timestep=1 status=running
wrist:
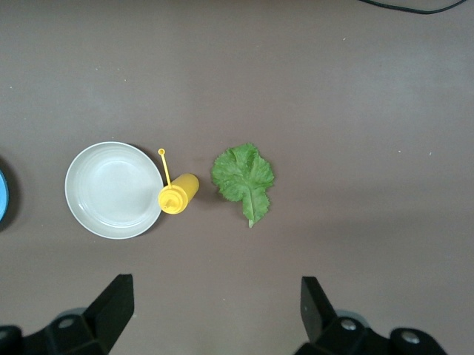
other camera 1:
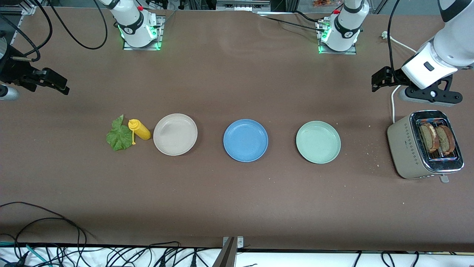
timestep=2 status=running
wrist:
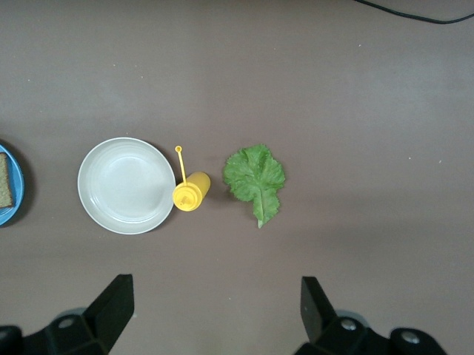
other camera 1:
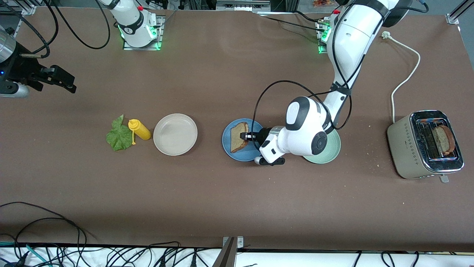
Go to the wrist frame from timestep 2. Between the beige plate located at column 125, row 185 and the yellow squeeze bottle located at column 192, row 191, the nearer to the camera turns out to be the yellow squeeze bottle.
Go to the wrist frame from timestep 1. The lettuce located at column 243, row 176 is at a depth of 567 millimeters.
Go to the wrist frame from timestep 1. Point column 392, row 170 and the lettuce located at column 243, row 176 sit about 306 millimeters from each other.
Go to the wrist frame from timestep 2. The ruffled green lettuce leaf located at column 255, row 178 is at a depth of 574 millimeters.
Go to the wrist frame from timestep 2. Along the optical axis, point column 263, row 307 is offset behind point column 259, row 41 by 86 millimeters.
